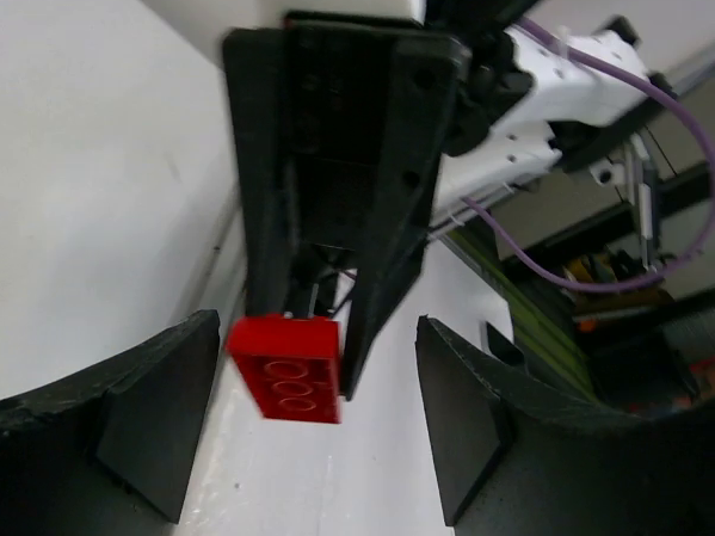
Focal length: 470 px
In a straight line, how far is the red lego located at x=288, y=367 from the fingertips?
1.5 cm
